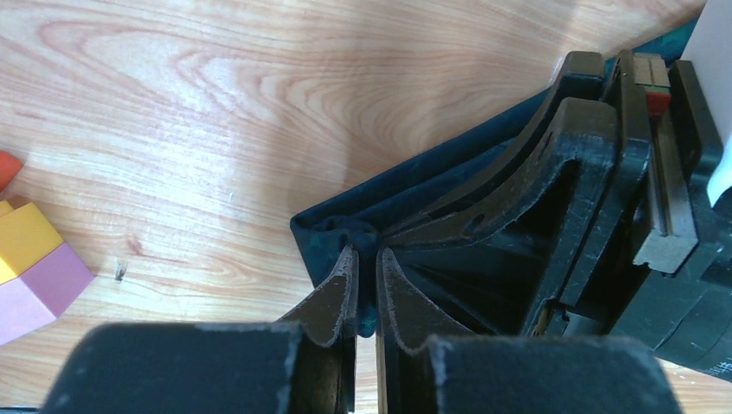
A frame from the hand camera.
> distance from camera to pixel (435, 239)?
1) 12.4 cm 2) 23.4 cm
1)
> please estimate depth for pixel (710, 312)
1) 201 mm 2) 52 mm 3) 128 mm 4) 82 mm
4)
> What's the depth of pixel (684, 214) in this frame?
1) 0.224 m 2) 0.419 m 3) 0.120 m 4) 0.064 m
4)
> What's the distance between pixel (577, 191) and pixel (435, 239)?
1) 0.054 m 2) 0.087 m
1)
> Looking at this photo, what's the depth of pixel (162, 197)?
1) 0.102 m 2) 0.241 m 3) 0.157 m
3)
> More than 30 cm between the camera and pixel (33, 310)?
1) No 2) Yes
1)
